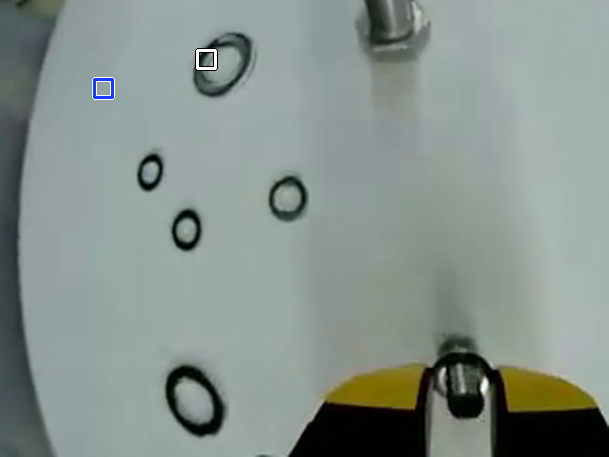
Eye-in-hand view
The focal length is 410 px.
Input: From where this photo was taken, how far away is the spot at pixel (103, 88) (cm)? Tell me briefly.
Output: Around 22.7 centimeters.
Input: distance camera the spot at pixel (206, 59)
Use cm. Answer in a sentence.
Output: It's about 20.2 centimeters away.
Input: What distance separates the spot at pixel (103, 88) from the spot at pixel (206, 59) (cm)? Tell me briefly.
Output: Roughly 8.0 centimeters in a straight line.
